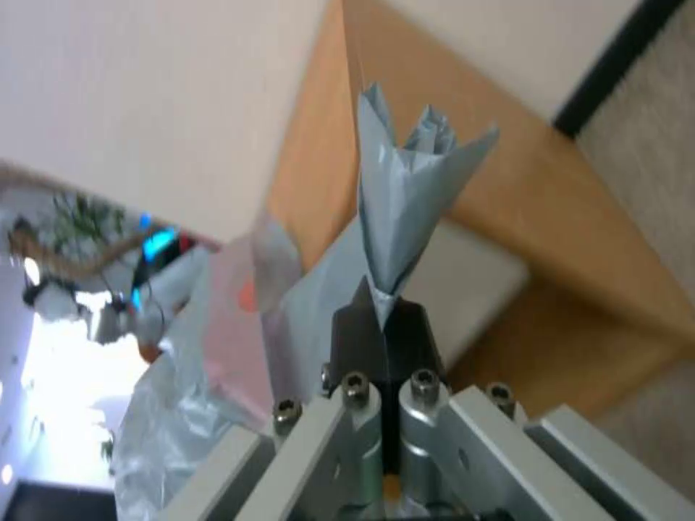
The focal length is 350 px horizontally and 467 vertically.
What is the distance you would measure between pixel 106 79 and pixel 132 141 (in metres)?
0.075

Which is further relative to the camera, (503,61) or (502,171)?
(503,61)

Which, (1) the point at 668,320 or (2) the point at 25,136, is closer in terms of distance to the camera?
(1) the point at 668,320

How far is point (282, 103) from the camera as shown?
53.2 centimetres

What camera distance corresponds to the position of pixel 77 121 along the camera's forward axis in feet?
1.719

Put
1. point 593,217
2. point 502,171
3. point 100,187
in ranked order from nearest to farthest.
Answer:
point 502,171 → point 593,217 → point 100,187

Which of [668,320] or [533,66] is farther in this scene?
[533,66]

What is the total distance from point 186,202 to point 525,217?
544mm

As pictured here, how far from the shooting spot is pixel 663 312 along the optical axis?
351mm

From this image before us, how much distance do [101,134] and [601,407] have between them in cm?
75.2

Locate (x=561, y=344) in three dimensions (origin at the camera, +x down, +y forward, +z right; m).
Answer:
(0.082, 0.470, 0.287)

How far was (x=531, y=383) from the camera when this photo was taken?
497 millimetres

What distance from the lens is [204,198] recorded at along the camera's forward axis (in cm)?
61.5

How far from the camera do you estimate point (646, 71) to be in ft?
1.664

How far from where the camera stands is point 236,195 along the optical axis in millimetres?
616

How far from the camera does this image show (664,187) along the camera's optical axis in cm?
45.6

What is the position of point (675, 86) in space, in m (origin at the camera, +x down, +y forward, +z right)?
(-0.180, 0.470, 0.440)

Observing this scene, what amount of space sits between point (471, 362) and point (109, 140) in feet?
2.120

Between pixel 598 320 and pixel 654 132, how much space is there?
0.733ft

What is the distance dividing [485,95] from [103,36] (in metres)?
0.507

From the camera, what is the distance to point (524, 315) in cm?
53.2

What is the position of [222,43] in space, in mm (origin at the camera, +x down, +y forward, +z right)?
(-227, 478, -172)

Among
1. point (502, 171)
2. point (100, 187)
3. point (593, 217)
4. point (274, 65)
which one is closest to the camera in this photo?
point (502, 171)
